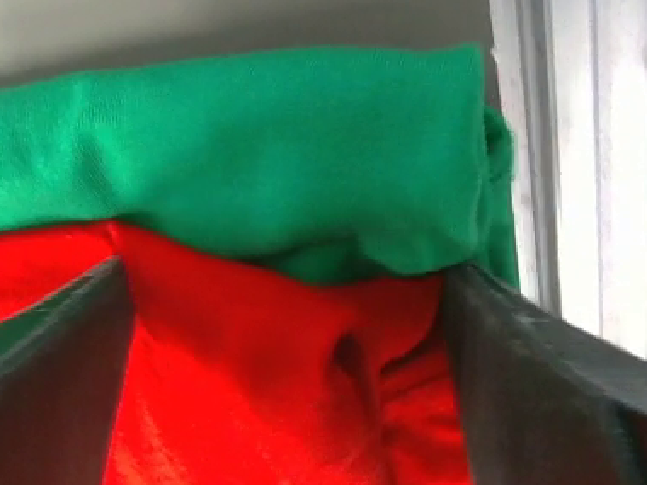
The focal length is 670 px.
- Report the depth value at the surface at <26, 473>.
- 90 millimeters
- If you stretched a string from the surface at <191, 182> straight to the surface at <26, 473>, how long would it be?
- 57 millimeters
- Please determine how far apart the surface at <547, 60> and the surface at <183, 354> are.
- 93 millimeters
